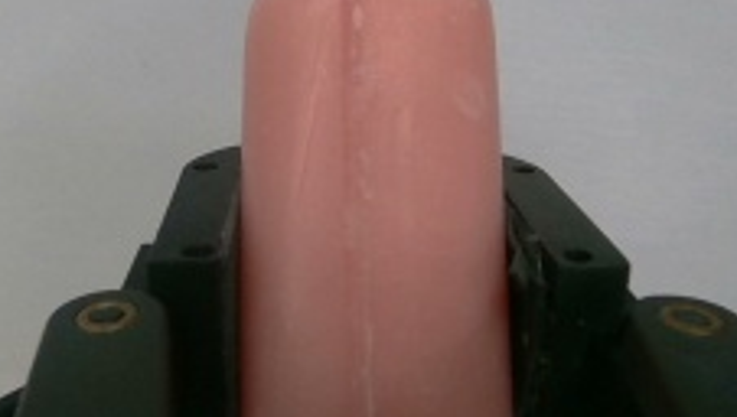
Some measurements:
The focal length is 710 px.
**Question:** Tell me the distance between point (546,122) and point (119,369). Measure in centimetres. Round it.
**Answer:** 12 centimetres

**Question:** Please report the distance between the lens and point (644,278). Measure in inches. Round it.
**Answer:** 6 inches

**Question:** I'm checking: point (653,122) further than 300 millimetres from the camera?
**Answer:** No

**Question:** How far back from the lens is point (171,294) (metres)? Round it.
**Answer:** 0.08 metres

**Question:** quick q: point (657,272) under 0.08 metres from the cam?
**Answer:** No

